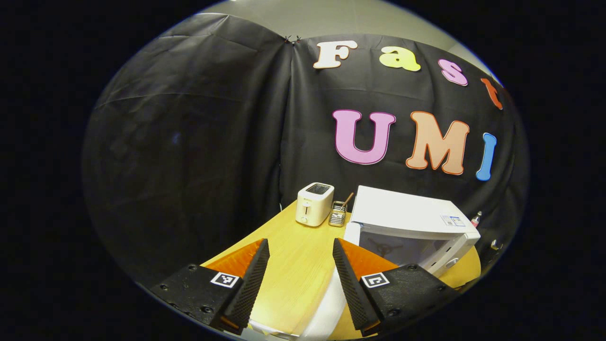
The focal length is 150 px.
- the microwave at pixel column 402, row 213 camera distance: 31.0 centimetres
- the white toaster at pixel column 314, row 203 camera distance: 57.5 centimetres
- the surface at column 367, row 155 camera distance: 68.5 centimetres
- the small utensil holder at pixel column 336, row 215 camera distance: 63.0 centimetres
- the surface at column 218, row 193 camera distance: 57.2 centimetres
